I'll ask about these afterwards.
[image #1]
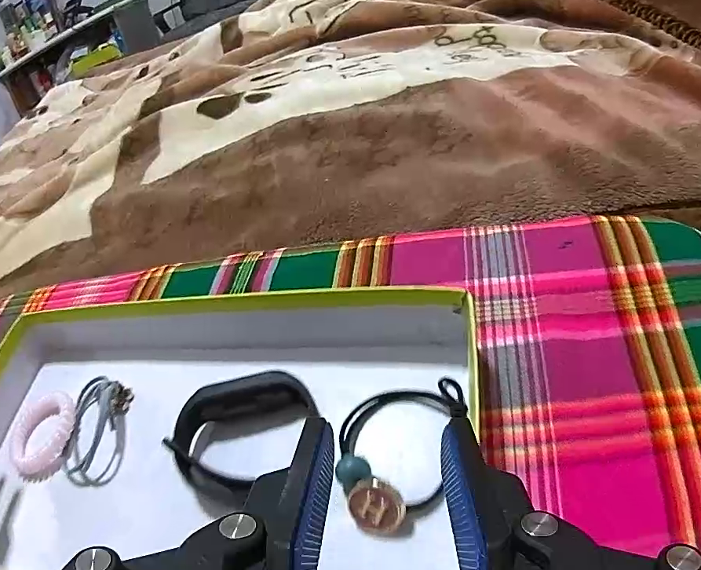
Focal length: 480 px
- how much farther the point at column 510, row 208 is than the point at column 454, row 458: 258 mm.
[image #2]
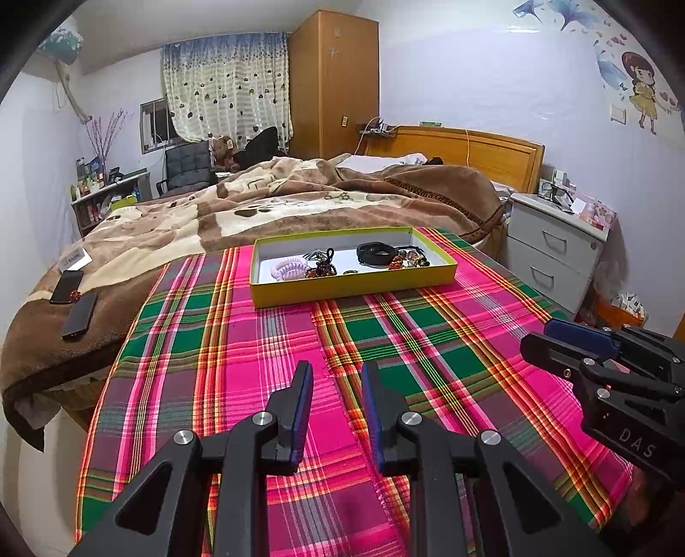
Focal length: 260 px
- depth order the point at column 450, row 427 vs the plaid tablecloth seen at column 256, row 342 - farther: The plaid tablecloth seen at column 256, row 342.
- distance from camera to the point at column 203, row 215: 823 mm.
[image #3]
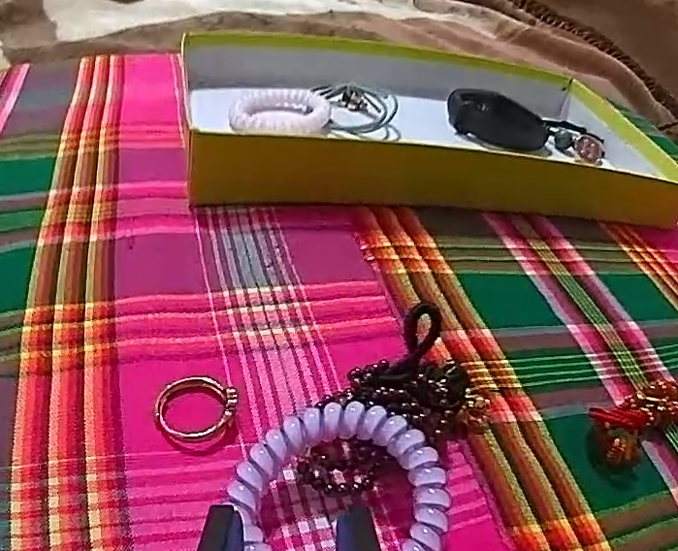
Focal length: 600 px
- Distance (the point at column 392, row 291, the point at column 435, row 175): 70 mm.
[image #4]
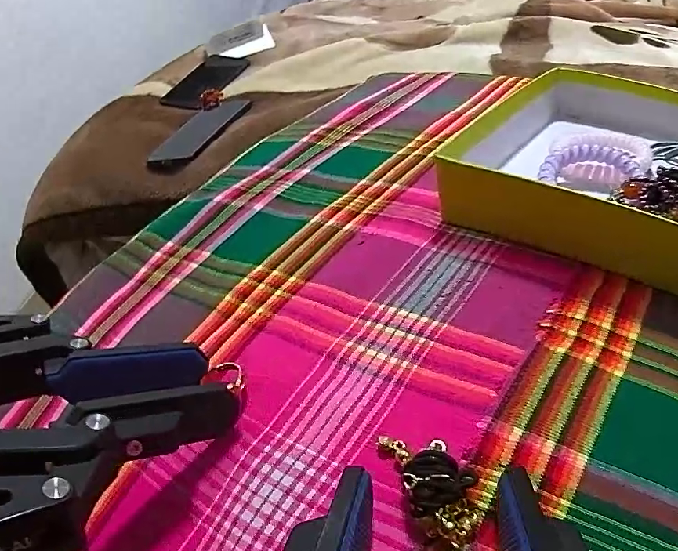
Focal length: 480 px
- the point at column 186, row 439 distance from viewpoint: 139 mm.
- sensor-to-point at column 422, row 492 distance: 111 mm.
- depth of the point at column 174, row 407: 136 mm.
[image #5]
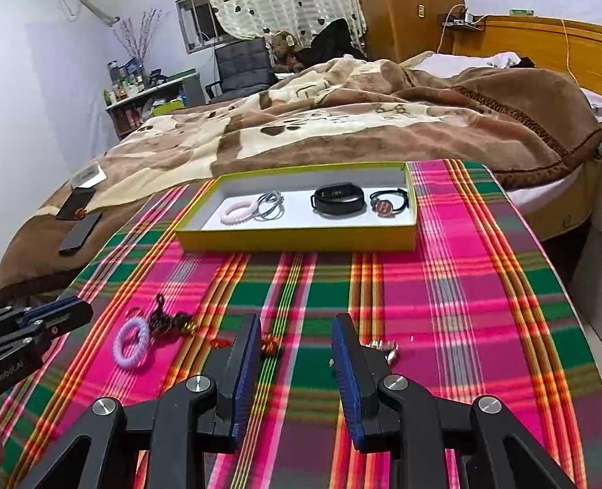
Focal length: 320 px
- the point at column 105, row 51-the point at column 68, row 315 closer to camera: The point at column 68, row 315.
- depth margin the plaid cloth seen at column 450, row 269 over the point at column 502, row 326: 64 mm.
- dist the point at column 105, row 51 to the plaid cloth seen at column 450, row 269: 3034 mm.
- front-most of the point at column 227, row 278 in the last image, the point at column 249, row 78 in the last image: The point at column 227, row 278 in the last image.
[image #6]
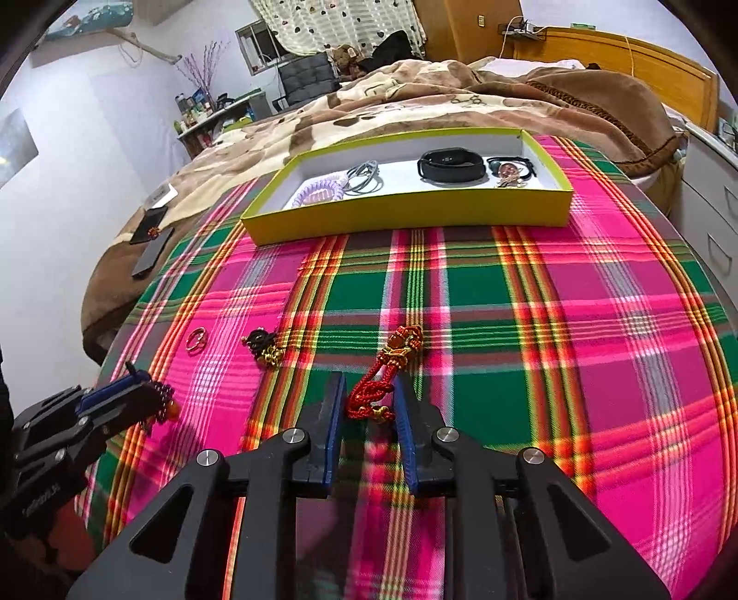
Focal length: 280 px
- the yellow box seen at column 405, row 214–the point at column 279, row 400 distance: 154 mm.
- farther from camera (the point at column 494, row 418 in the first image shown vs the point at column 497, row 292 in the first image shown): The point at column 497, row 292 in the first image shown.
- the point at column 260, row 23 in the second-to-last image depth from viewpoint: 2161 mm.
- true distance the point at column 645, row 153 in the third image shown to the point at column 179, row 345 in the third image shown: 317 mm.
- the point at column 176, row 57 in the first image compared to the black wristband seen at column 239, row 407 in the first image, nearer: The black wristband seen at column 239, row 407 in the first image.
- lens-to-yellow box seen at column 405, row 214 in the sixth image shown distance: 202 mm.
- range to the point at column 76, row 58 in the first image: 1848 mm.
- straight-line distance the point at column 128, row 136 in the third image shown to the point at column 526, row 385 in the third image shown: 223 mm.
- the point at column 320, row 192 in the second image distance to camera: 1045 mm.
